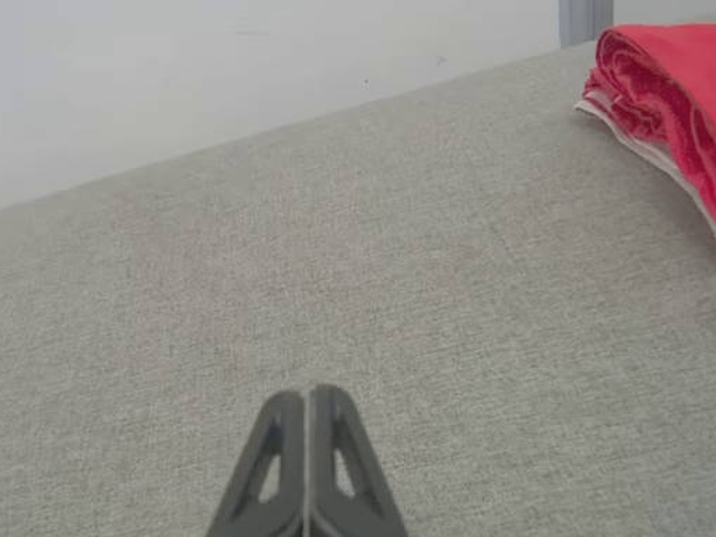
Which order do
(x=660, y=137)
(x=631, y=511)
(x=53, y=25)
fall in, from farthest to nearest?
(x=53, y=25) → (x=660, y=137) → (x=631, y=511)

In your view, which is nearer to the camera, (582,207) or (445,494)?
(445,494)

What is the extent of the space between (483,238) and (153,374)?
0.136 metres

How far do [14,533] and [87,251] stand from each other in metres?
0.153

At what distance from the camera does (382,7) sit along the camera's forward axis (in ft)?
1.926

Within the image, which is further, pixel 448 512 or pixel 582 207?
pixel 582 207

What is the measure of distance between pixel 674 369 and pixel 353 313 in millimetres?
104

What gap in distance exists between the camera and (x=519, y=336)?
229 millimetres

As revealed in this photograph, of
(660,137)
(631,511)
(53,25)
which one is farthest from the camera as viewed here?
(53,25)

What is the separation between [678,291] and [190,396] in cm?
16.6

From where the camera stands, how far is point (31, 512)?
0.681ft

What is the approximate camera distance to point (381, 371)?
0.227 meters

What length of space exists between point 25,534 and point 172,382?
68mm

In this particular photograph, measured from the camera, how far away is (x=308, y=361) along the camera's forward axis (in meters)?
0.236

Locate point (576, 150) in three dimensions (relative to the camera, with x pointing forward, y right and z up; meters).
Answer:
(0.319, 0.097, 0.052)

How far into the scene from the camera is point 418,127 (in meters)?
0.363

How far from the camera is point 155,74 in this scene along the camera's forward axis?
0.562 m

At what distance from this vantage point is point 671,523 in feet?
0.571

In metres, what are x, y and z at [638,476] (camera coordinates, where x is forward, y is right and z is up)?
(0.185, 0.073, -0.054)

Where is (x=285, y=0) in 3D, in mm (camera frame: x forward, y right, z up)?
(562, -59, 218)

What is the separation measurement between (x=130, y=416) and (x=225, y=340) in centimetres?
4.4

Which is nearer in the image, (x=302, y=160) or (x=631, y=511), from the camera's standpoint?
(x=631, y=511)

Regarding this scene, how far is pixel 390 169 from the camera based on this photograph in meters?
0.332
